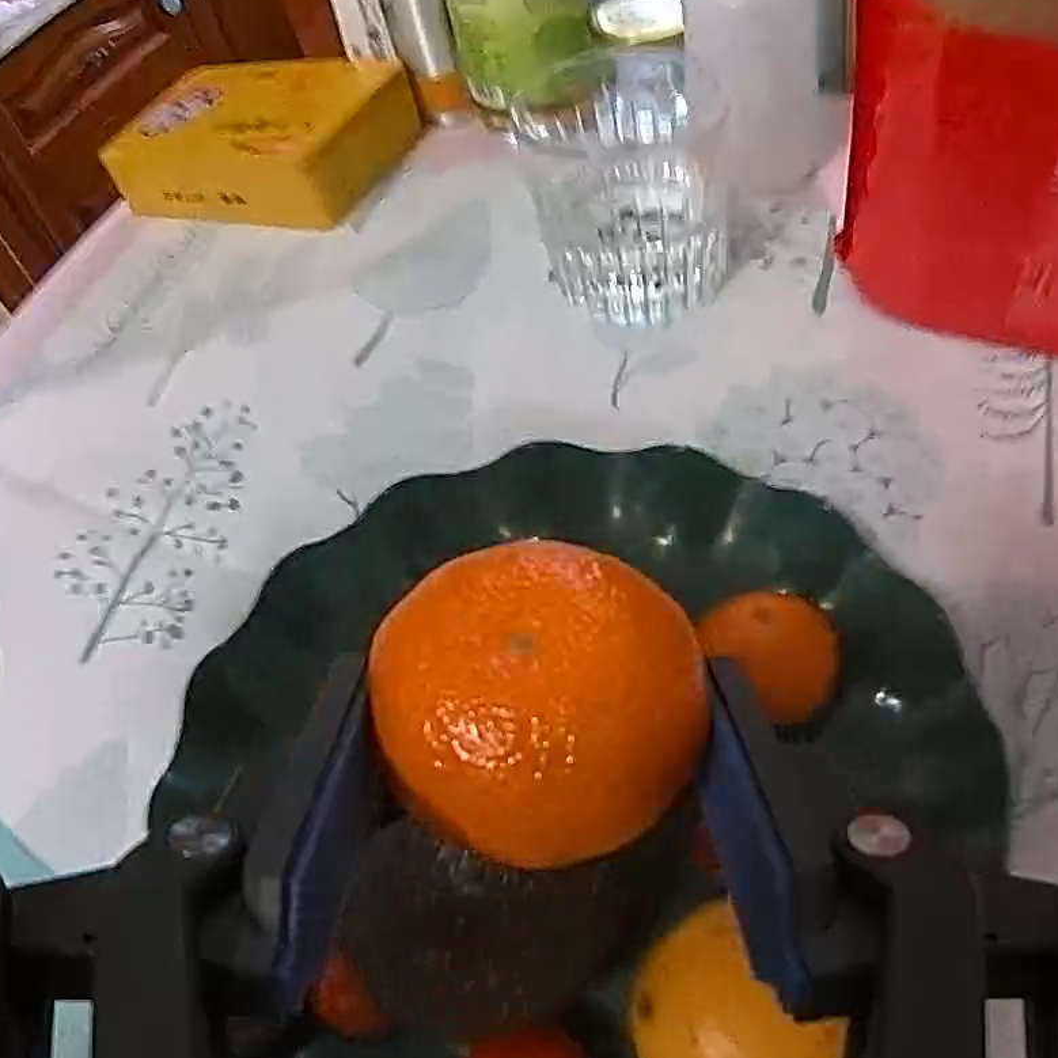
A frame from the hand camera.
Suppose a cable pulls the package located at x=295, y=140 and the orange located at x=535, y=679 toward the lens at the same speed. Does the orange located at x=535, y=679 arrive first?
yes

Standing equally far from each, which of the package or the orange located at x=535, y=679 would call for the longer focal length to fill the shot?
the orange

Printing this photo line by line beginning at the top, would the package start printing earlier than the orange located at x=535, y=679?
yes

Which one, the package or the orange located at x=535, y=679, is not the leftmost of the two?
the orange

Would the right arm have the shorter reach to the package, if arms stood at the photo's left and right edges?
no

If the camera moved only as far as the package is away, would it still fall short of the orange located at x=535, y=679?
no

